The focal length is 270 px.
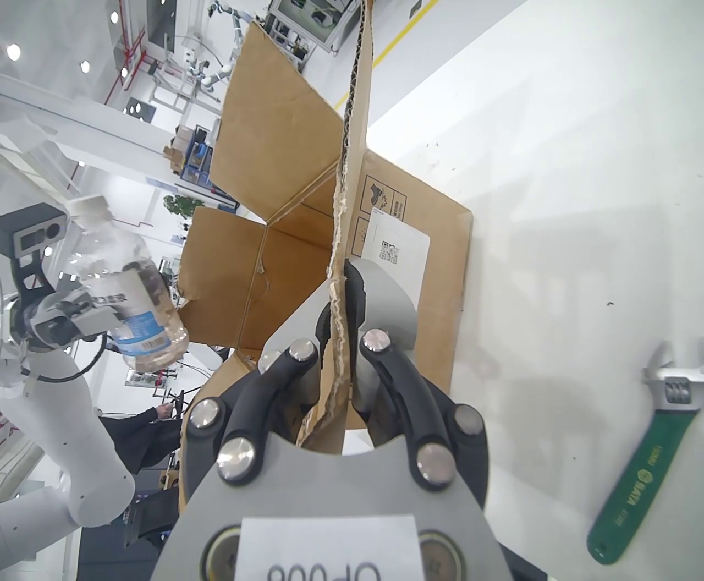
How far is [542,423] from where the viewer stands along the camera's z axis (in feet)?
0.649

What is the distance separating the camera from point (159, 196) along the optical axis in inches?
222.92

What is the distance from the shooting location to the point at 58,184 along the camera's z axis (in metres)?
4.394

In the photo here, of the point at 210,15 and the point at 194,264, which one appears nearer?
the point at 194,264

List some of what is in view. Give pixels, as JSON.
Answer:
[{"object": "green-handled wrench", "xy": [640, 461]}]

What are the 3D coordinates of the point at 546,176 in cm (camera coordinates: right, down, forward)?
(20.2, -10.2, 23.8)

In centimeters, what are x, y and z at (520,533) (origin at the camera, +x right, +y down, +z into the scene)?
(14.6, 19.8, 18.7)

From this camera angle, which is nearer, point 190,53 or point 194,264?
point 194,264

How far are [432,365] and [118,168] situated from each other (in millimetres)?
6325

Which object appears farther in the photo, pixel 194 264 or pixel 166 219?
pixel 166 219

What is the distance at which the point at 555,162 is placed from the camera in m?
0.232

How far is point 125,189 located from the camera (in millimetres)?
5530

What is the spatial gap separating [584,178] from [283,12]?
4.074m

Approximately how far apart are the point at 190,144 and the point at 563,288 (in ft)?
18.744

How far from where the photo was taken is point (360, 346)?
0.085m

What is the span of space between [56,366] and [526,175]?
632mm

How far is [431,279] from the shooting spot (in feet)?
0.756

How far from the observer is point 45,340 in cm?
25.7
